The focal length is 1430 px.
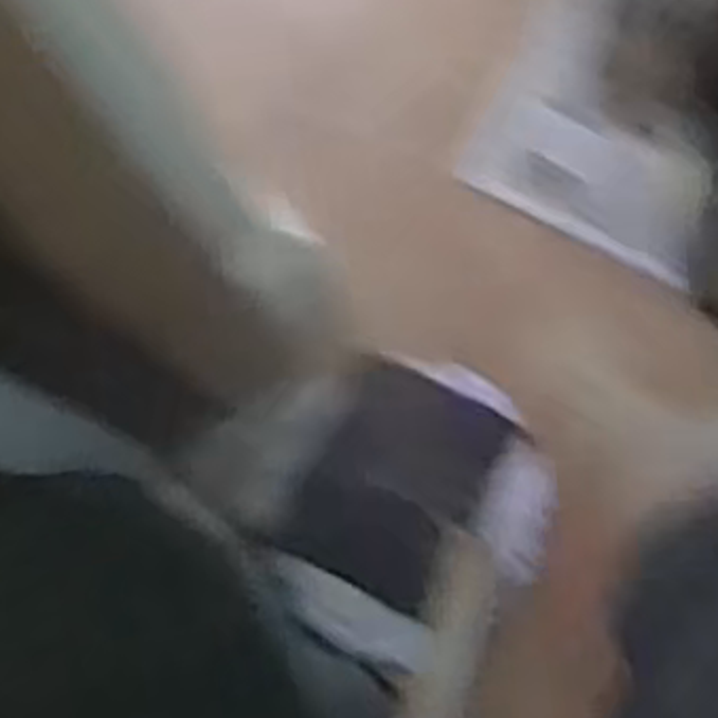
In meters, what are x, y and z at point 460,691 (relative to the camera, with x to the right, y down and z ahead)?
(0.064, 0.208, 0.889)

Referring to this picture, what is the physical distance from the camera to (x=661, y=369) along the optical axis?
91.8 centimetres

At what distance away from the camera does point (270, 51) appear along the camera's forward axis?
1019 mm

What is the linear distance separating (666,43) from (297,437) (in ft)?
1.141

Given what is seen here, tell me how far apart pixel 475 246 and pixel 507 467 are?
15.9cm

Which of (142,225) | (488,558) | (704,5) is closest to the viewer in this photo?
(142,225)

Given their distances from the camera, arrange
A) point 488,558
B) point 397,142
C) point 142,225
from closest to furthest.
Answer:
1. point 142,225
2. point 488,558
3. point 397,142

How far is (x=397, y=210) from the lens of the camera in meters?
0.970

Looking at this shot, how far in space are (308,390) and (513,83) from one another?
249mm

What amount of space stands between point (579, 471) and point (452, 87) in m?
0.272

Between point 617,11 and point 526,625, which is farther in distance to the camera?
point 526,625

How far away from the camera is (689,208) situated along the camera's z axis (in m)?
0.903

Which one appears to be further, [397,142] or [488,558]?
[397,142]

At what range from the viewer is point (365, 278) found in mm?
971

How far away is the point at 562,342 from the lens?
3.094 ft

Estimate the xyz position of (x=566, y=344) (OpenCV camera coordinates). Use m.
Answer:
(0.137, -0.010, 0.942)

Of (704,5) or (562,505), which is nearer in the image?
(704,5)

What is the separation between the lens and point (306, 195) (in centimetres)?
98.2

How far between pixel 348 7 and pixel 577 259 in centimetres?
24.6

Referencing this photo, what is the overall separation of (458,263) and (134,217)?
443 millimetres

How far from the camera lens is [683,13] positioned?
69.2 cm

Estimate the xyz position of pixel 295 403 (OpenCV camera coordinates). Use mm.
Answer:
(-40, 28, 914)

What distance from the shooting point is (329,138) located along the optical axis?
0.990 meters
